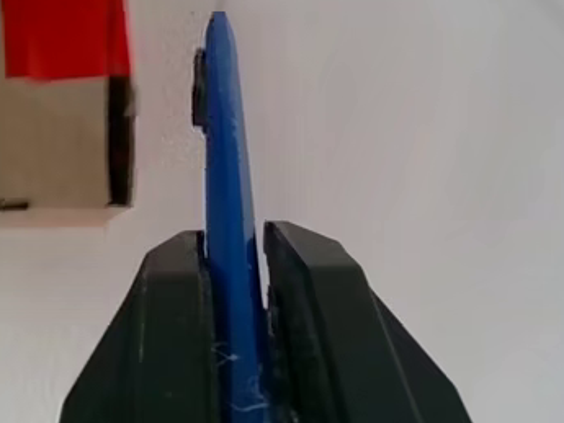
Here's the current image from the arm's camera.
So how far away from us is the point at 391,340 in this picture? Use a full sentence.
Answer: Judging by eye, the point at 391,340 is 0.070 m from the camera.
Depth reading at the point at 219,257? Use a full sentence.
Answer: The point at 219,257 appears at a camera distance of 0.085 m.
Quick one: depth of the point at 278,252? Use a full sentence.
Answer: The point at 278,252 appears at a camera distance of 0.083 m.
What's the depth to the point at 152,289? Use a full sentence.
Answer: The range from the camera to the point at 152,289 is 0.072 m.
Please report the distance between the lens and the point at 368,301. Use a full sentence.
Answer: Measured from the camera, the point at 368,301 is 0.073 m away.
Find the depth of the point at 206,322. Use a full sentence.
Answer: The point at 206,322 has a depth from the camera of 0.069 m.
